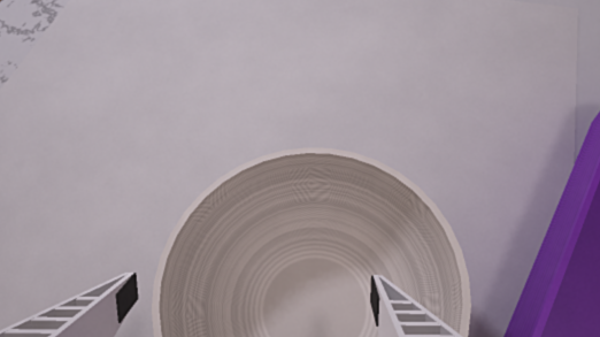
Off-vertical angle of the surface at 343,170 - 15°
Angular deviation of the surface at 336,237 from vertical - 53°
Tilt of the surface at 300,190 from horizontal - 59°
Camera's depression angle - 59°
